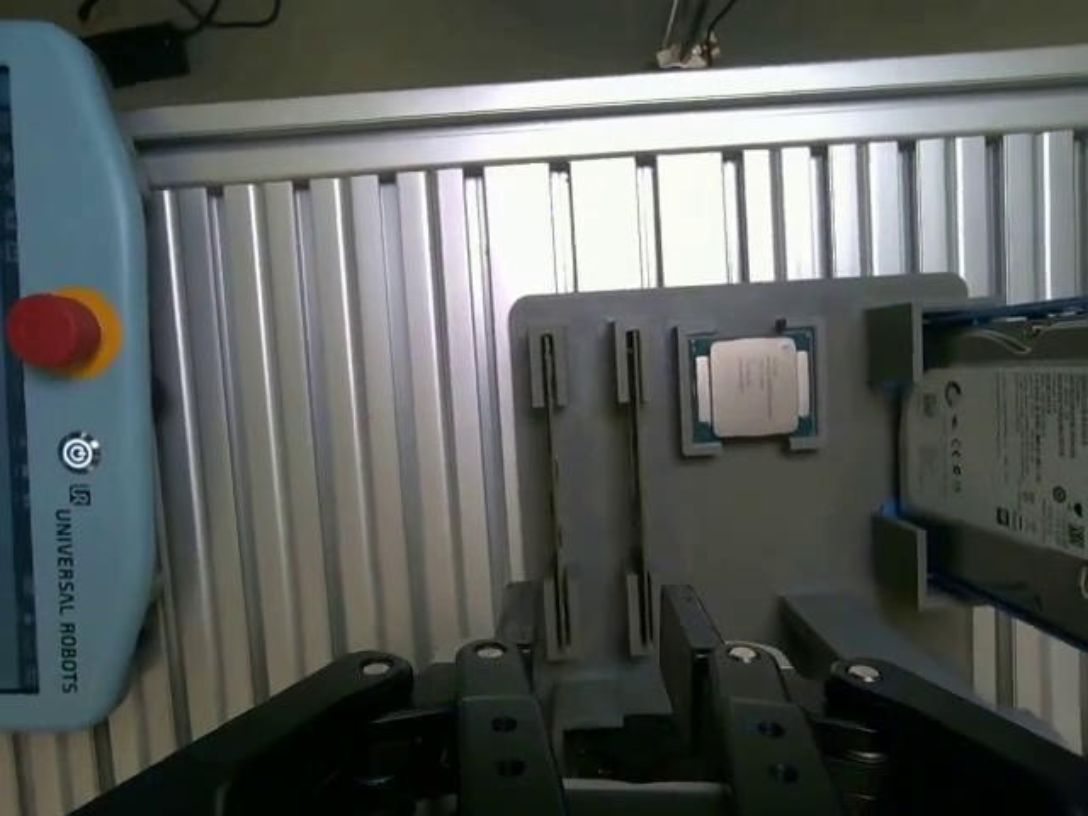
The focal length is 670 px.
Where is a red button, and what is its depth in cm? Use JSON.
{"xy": [53, 328], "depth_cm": 25.2}
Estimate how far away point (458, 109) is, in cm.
30.4
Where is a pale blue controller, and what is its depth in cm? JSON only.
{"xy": [67, 169], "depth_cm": 26.7}
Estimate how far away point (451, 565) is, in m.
0.316
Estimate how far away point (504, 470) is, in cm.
31.3
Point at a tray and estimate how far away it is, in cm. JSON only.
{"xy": [747, 544], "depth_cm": 30.7}
